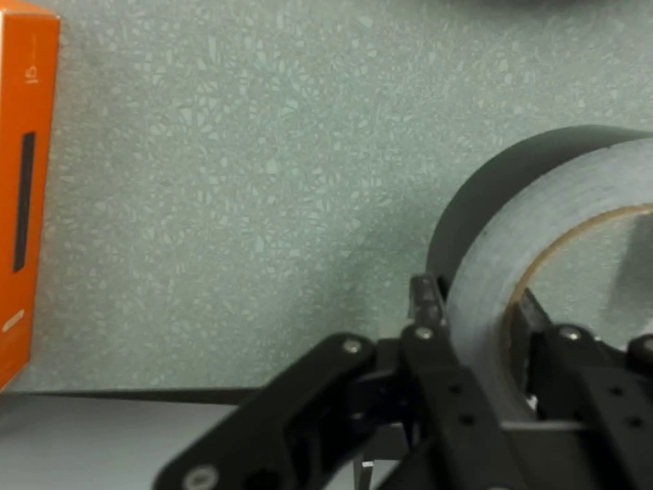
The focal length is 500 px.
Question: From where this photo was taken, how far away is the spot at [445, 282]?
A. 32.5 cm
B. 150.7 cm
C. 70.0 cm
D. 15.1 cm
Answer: D

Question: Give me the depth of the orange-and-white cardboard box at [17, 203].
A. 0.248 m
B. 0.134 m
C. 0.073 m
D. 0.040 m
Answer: A

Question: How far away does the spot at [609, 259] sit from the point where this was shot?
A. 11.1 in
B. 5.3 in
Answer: A

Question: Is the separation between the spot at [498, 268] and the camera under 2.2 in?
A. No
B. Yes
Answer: A

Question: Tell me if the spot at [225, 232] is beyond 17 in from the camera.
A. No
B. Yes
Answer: A

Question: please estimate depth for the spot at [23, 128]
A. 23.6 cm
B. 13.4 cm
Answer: A

